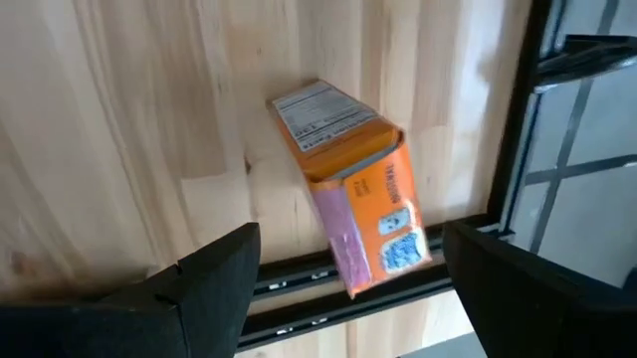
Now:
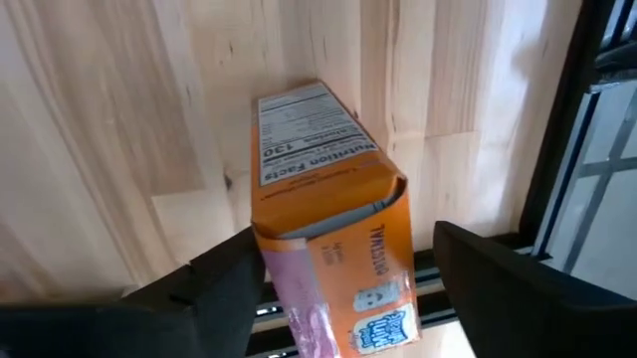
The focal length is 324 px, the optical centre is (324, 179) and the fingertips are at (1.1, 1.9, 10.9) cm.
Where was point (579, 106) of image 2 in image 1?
[528, 105]
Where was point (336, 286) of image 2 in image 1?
[365, 214]
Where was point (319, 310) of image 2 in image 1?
[355, 236]
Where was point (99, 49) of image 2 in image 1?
[148, 47]
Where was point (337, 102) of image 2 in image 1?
[341, 93]
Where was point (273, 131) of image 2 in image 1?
[296, 120]
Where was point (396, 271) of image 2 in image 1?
[406, 201]
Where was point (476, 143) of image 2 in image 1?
[450, 134]
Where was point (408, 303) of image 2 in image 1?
[418, 227]
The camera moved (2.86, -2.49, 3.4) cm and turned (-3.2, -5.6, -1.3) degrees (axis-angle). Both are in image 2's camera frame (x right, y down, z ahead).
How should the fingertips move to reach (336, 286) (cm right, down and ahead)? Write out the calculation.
Same point in image 1: (365, 214)
Lens distortion: small
Without the rotation = (365, 214) rotated by (3.2, 5.6, 1.3) degrees = (397, 198)
Parallax in y = 198 - 286 = -88 px
Pixels from centre = 198 - 179 = 19 px
Depth = (focal length * move down - pixels from centre * move ahead) / parallax = (324 * (-2.49) - 19 * 3.4) / (-88) = (-806.76 - 64.6) / (-88) = -871.36 / (-88) = 9.9 cm
Right of the camera = (x - centre x) * depth / focal length = (336 - 324) * 9.9 / 324 = 0.4 cm
Down from the camera = (y - centre y) * depth / focal length = (286 - 179) * 9.9 / 324 = 3.3 cm
Offset = (right, down, depth) - fingertips = (0.4, 3.3, 9.9) - (1.1, 1.9, 10.9) = (-0.7, 1.4, -1.0) cm
Is that point where the fingertips would close? maybe
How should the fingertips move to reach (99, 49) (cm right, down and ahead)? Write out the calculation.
Same point in image 1: (148, 47)
Lens distortion: small
Without the rotation = (148, 47) rotated by (3.2, 5.6, 1.3) degrees = (186, 29)
Parallax in x = 186 - 99 = 87 px
Pixels from centre = 186 - 324 = -138 px
Depth = (focal length * move right - pixels from centre * move ahead) / parallax = (324 * 2.86 - (-138) * 3.4) / 87 = (926.64 - (-469.2)) / 87 = 1395.84 / 87 = 16.0 cm
Right of the camera ~ -11.3 cm
Down from the camera ~ -6.6 cm
Offset = (right, down, depth) - fingertips = (-11.3, -6.6, 16.0) - (1.1, 1.9, 10.9) = (-12.4, -8.5, 5.1) cm
Is that point where the fingertips would close? no
